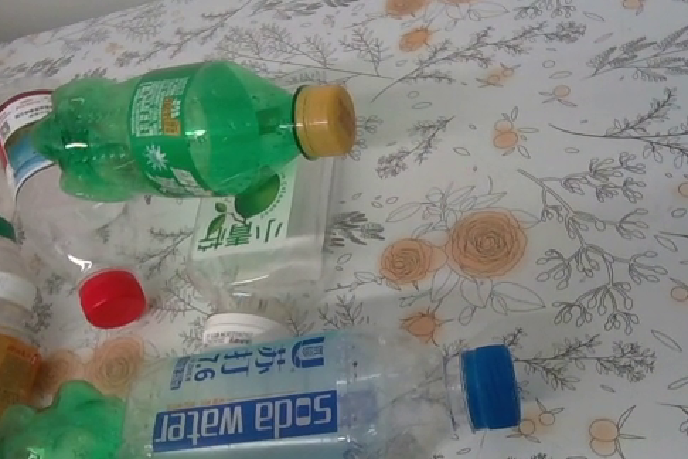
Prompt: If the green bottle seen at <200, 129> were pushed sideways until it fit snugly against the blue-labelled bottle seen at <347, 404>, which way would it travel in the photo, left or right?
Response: right

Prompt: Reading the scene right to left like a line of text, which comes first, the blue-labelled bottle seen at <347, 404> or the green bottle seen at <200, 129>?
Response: the blue-labelled bottle

